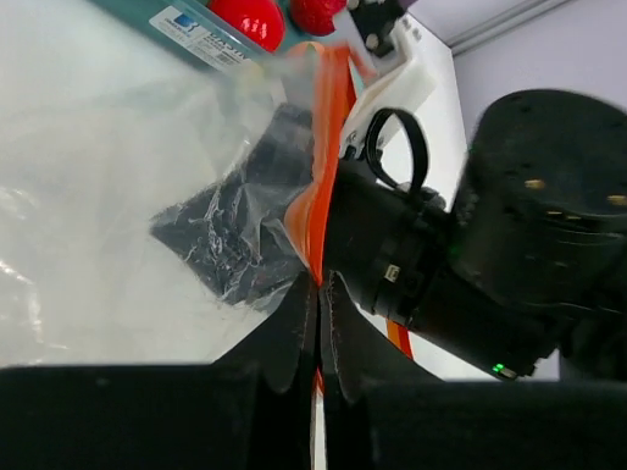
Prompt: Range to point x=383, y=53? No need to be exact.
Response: 20cm

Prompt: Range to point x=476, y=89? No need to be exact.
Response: 92cm

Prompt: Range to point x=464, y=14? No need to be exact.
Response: 87cm

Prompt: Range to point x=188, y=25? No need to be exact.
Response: 37cm

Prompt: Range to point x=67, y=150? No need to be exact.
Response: 34cm

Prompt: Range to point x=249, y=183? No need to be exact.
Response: 21cm

